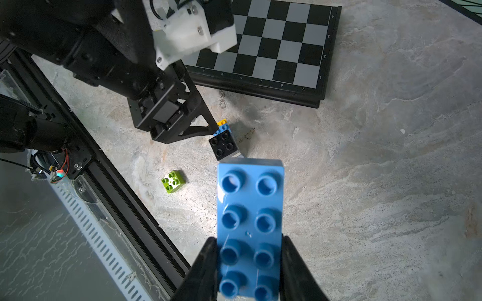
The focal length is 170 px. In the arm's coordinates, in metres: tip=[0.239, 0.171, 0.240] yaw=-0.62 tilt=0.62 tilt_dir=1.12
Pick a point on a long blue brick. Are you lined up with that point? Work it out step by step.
Long blue brick: at (250, 208)
Where the gripper would land if it went straight down: (246, 245)
Offset right in the image ≈ 0.004 m
Offset up in the image ≈ 0.022 m
Image right, in the arm's axes = (cos(yaw), sin(yaw)) = (cos(-0.62), sin(-0.62)) = (0.814, -0.581)
Image up, in the arm's axes = (-sin(yaw), cos(yaw)) = (0.581, 0.814)
Move = offset right × image right + offset up × image up = 0.004 × (0.814, -0.581) + 0.022 × (0.581, 0.814) = (0.016, 0.016) m
Goal = tip + move = (0.239, 0.171) + (0.016, 0.016) = (0.255, 0.187) m
Distance to move = √(0.016² + 0.016²) = 0.023 m
Lined up (within 0.02 m)? 0.023 ≥ 0.02, so no
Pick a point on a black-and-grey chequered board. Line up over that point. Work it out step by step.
Black-and-grey chequered board: at (282, 46)
Where the gripper would land if it went straight down: (246, 245)
Offset right in the image ≈ 0.043 m
Offset up in the image ≈ 0.260 m
Image right, in the arm's axes = (cos(yaw), sin(yaw)) = (cos(-0.62), sin(-0.62)) = (0.814, -0.581)
Image up, in the arm's axes = (-sin(yaw), cos(yaw)) = (0.581, 0.814)
Move = offset right × image right + offset up × image up = 0.043 × (0.814, -0.581) + 0.260 × (0.581, 0.814) = (0.186, 0.187) m
Goal = tip + move = (0.239, 0.171) + (0.186, 0.187) = (0.425, 0.358) m
Distance to move = √(0.186² + 0.187²) = 0.264 m
Lined up already (within 0.02 m)? 0.264 ≥ 0.02, so no
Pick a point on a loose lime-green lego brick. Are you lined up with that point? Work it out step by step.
Loose lime-green lego brick: at (173, 181)
Where the gripper would land if it went straight down: (246, 245)
Offset right in the image ≈ -0.174 m
Offset up in the image ≈ 0.025 m
Image right, in the arm's axes = (cos(yaw), sin(yaw)) = (cos(-0.62), sin(-0.62)) = (0.814, -0.581)
Image up, in the arm's axes = (-sin(yaw), cos(yaw)) = (0.581, 0.814)
Move = offset right × image right + offset up × image up = -0.174 × (0.814, -0.581) + 0.025 × (0.581, 0.814) = (-0.127, 0.121) m
Goal = tip + move = (0.239, 0.171) + (-0.127, 0.121) = (0.112, 0.292) m
Distance to move = √((-0.127)² + 0.121²) = 0.175 m
Lined up (within 0.02 m)? 0.175 ≥ 0.02, so no
